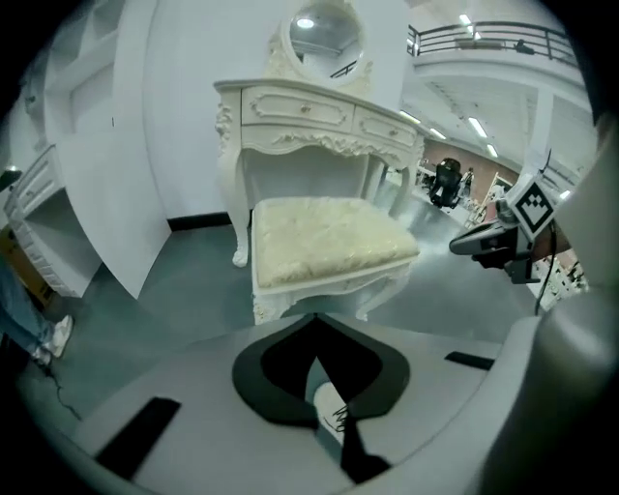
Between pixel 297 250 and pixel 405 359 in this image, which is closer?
pixel 405 359

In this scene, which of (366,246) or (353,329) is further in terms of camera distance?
(366,246)

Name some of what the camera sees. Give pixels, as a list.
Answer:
- stool [324,237]

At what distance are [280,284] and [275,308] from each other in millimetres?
65

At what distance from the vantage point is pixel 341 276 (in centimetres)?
24.0

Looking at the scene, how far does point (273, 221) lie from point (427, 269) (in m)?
1.079

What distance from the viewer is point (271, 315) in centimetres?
24.6

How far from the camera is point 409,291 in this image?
69.8 cm

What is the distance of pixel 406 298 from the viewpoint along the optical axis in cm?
66.3

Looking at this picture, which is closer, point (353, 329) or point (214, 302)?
point (353, 329)

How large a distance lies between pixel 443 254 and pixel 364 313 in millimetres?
1110

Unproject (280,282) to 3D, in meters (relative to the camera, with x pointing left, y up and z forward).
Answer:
(0.044, -0.053, 0.206)

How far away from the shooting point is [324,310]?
58.9 centimetres

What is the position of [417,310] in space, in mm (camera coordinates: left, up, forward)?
(-542, -331, 613)

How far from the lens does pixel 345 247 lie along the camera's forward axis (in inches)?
10.13

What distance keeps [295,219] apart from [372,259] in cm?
17.4

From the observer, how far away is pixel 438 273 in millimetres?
841

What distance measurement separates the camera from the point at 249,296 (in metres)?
0.589
